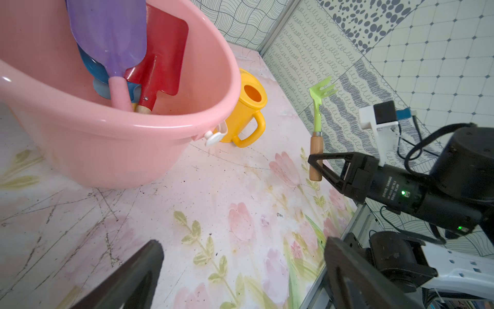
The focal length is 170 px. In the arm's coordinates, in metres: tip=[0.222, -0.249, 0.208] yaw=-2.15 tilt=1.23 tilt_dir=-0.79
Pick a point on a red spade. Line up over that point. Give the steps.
Red spade: pixel (157, 73)
Spot straight below the gripper: (166, 281)
Offset right in the picture: about -0.095 m
Offset up in the picture: about 0.200 m
Picture right, in the arm's axes = (cos(yaw), sin(yaw)) = (cos(-2.15), sin(-2.15)) = (-0.547, -0.837)
Picture up, in the arm's axes = (-sin(yaw), cos(yaw)) = (0.837, -0.547)
Move = offset right * picture right + offset up * picture up = -0.095 * (-0.547, -0.837) + 0.200 * (0.837, -0.547) = (0.219, -0.030) m
Goal = tip + move = (0.222, -0.249) + (0.219, -0.030) = (0.441, -0.279) m
Distance to move = sqrt(0.219^2 + (-0.030)^2) = 0.221 m
Lined up before moving (within 0.02 m)? 0.221 >= 0.02, so no
